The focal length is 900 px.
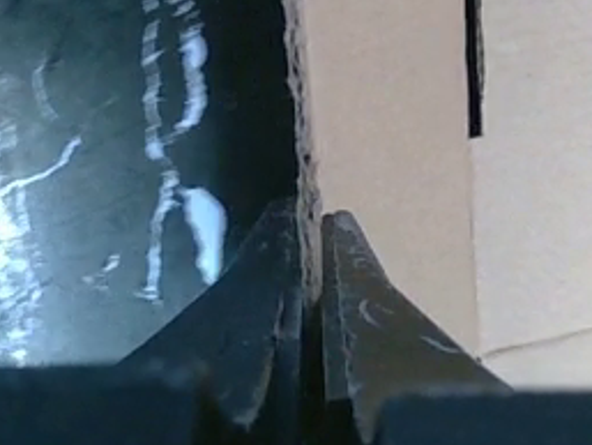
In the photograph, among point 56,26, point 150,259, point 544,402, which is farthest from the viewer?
point 150,259

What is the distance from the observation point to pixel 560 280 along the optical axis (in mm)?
257

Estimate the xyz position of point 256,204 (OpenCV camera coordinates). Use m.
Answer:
(-0.010, -0.005, 0.245)

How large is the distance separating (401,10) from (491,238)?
0.07m

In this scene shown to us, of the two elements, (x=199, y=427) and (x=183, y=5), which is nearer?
(x=199, y=427)

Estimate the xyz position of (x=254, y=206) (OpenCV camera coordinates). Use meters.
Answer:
(-0.011, -0.005, 0.245)

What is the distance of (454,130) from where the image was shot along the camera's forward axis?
9.33 inches

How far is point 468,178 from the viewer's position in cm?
24.2

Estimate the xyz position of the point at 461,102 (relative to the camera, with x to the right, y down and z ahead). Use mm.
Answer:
(44, -32, 236)

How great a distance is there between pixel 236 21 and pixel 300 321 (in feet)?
0.48

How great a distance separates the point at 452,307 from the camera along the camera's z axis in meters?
0.25

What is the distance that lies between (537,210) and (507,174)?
0.01 metres

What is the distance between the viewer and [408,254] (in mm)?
242

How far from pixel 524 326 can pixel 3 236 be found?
0.14 meters

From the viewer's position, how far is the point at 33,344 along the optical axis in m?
0.25

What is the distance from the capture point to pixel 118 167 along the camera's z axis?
237 millimetres

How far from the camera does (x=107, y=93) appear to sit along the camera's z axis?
23.1 centimetres

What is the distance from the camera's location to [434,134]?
0.772 ft

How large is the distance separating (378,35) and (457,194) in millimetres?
49

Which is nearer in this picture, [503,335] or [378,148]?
[378,148]

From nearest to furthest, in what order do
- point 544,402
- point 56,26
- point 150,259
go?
point 544,402 → point 56,26 → point 150,259

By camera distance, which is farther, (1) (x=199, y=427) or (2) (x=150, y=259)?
(2) (x=150, y=259)

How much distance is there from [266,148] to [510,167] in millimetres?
67
